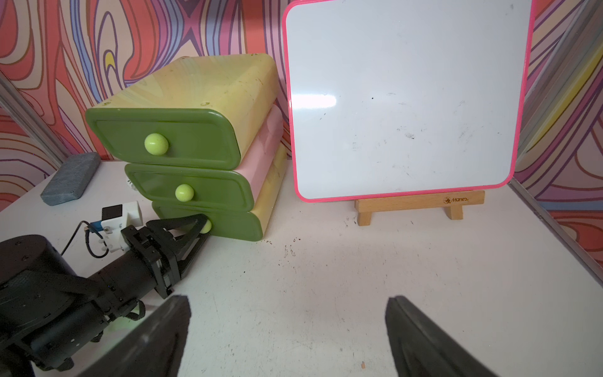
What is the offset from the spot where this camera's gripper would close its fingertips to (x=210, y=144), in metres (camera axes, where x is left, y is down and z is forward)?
(0.092, -0.097, 0.146)

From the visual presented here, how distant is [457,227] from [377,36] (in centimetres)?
31.4

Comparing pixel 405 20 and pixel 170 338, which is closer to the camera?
pixel 170 338

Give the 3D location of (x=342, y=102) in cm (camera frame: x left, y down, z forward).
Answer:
(-7.9, -12.2, 32.3)

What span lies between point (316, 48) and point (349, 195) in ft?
0.707

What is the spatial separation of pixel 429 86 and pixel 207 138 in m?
0.324

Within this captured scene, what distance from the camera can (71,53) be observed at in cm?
47.3

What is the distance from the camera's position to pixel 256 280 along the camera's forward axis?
0.324 metres

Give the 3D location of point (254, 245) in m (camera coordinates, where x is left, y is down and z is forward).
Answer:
(0.063, 0.093, 0.367)

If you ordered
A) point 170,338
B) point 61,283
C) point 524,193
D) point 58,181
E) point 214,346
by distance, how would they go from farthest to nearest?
point 58,181 > point 524,193 > point 214,346 > point 61,283 > point 170,338

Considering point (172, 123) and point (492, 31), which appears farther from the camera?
point (492, 31)

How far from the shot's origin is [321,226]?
0.382 meters

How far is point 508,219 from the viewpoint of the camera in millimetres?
359

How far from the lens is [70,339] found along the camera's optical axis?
0.210m

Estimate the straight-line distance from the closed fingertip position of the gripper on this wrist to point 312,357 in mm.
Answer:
210

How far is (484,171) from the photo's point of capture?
1.105ft

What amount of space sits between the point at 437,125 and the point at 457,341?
27.4cm

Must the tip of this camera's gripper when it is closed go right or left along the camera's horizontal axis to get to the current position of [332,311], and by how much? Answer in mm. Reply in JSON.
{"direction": "right", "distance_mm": 56}

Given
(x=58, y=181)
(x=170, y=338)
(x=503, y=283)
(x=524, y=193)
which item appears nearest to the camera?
(x=170, y=338)

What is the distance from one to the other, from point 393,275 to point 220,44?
508mm

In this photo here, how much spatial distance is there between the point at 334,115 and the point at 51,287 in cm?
36.5

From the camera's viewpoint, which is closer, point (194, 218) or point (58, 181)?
point (194, 218)

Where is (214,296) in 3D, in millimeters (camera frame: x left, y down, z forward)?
(114, 150, 313)

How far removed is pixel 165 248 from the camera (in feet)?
0.906

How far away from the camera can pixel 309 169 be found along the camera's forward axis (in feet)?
1.130

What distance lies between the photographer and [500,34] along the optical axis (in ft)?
0.982

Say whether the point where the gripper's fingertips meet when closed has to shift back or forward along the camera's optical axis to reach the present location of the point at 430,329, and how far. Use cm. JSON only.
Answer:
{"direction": "back", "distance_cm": 2.4}
